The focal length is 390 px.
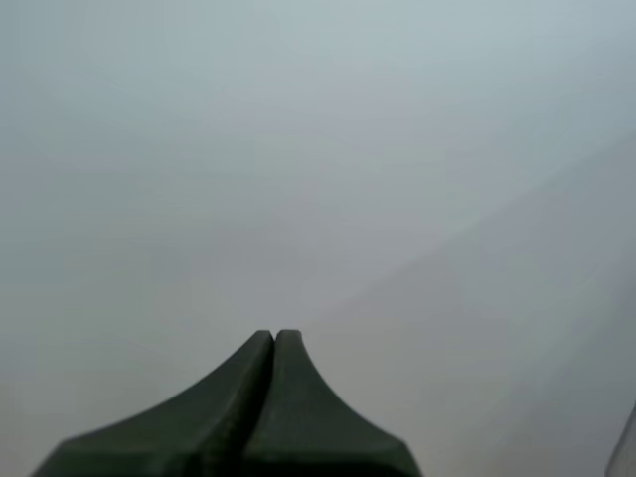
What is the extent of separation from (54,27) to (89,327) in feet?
0.884

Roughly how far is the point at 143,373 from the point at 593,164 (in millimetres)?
490

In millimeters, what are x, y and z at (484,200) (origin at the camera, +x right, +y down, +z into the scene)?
(150, -39, 351)

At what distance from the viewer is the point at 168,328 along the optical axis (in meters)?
0.391

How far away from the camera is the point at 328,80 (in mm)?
304

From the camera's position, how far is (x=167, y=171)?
32.9 centimetres

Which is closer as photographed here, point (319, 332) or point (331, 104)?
point (331, 104)

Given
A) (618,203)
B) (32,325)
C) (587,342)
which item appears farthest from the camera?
(587,342)

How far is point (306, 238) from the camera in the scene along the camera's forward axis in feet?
1.175

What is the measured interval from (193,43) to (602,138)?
1.152 ft

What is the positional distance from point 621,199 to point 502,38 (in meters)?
0.193

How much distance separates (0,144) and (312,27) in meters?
0.269

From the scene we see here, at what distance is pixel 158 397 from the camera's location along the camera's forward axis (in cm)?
42.5

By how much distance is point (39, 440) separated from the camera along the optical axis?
1.465 ft

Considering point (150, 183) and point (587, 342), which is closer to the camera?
point (150, 183)

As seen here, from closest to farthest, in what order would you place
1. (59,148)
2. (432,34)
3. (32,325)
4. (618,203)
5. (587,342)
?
(432,34)
(59,148)
(618,203)
(32,325)
(587,342)

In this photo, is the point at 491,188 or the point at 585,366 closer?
the point at 491,188

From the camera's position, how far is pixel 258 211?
1.135ft

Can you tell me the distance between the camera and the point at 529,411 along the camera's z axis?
453mm

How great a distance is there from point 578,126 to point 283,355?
0.352 m

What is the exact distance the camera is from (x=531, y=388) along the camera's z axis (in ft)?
1.441

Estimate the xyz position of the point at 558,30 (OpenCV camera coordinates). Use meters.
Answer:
(0.187, -0.166, 0.299)

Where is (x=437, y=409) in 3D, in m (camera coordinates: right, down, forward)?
(0.137, 0.195, 0.447)
